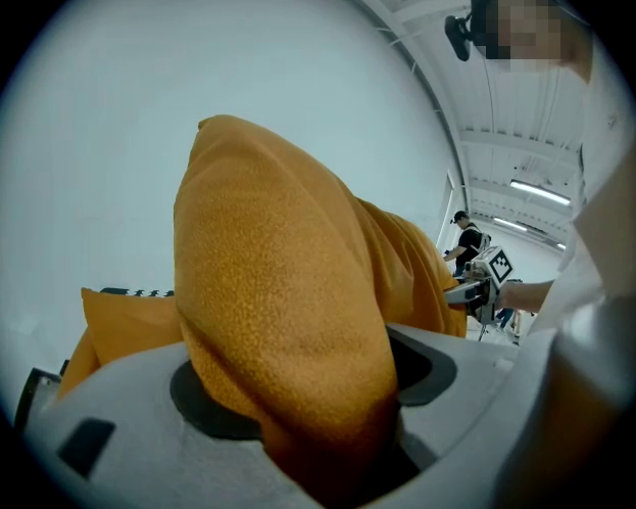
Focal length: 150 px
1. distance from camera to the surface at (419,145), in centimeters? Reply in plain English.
The surface at (419,145) is at a depth of 124.2cm.
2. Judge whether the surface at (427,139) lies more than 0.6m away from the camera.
Yes.
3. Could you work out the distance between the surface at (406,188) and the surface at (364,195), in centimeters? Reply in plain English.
Straight-line distance, the surface at (406,188) to the surface at (364,195): 66.8cm.
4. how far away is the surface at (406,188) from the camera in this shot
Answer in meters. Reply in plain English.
The camera sees the surface at (406,188) at a depth of 1.289m.
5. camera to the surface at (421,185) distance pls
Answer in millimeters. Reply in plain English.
In camera coordinates, the surface at (421,185) has a depth of 1479mm.
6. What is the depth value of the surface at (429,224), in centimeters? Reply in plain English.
The range from the camera to the surface at (429,224) is 126.6cm.
